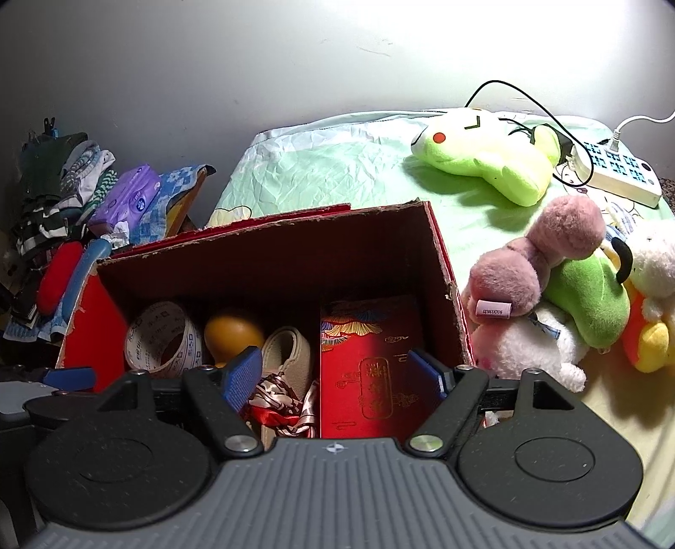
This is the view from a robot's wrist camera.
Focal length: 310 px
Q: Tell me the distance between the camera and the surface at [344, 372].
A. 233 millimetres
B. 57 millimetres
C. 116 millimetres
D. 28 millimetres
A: A. 233 millimetres
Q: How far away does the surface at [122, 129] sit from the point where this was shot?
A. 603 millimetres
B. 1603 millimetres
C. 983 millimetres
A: A. 603 millimetres
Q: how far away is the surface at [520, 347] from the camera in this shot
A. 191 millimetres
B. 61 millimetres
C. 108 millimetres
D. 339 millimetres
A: A. 191 millimetres
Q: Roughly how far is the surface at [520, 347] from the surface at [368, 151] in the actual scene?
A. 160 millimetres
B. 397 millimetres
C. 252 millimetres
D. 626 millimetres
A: B. 397 millimetres
